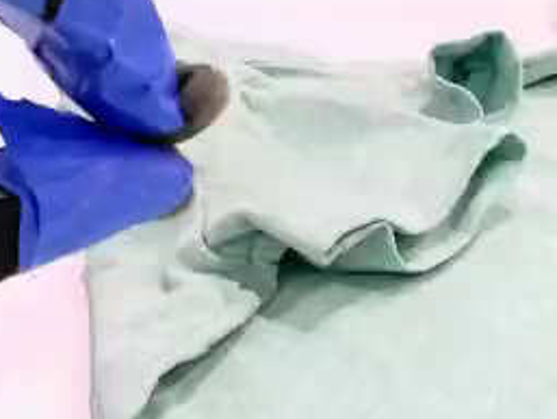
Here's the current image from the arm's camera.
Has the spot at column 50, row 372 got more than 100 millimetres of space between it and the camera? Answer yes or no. Yes.
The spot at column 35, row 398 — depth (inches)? 7.9 inches.
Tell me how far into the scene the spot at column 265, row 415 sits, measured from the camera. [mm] 190 millimetres.
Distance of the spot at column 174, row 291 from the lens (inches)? 9.1 inches.
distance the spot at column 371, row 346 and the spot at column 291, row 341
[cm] 1.8 centimetres.
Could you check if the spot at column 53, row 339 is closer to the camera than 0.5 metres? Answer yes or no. Yes.
